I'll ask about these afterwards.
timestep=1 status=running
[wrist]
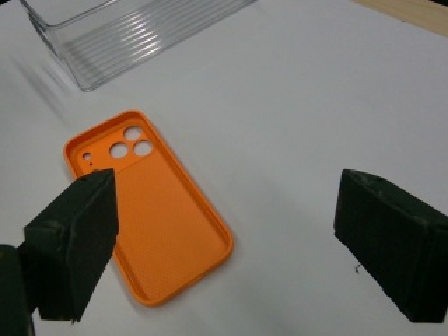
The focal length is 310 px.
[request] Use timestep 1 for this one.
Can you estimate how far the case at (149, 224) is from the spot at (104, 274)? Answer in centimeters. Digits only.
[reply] 4.5
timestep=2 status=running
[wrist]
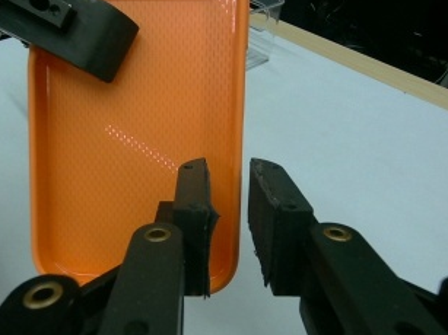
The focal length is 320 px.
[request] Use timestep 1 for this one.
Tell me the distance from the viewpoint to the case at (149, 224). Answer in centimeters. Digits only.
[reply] 21.8
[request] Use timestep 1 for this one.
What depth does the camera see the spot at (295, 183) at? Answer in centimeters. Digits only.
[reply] 23.9
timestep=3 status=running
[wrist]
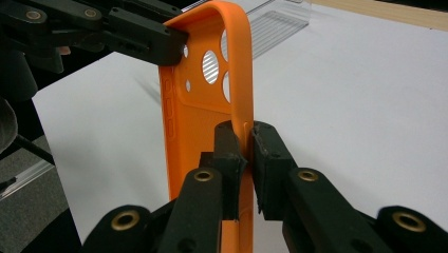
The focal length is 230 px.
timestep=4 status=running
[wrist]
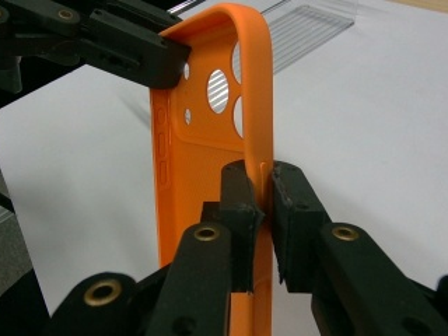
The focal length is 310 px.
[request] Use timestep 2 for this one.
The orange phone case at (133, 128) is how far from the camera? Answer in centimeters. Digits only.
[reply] 10.8
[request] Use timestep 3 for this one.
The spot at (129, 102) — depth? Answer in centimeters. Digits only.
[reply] 33.8
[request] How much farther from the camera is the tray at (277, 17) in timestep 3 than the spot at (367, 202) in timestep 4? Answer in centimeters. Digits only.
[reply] 20.0
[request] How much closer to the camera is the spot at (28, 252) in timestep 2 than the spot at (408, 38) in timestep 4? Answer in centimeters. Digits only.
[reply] 12.9
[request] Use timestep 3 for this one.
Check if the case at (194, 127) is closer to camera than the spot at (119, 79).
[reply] yes
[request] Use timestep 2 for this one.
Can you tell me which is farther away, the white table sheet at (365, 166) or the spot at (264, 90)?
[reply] spot at (264, 90)
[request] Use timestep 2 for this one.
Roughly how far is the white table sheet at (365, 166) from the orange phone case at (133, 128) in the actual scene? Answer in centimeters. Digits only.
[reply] 24.2
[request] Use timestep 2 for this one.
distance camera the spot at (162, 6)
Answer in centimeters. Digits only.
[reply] 9.9
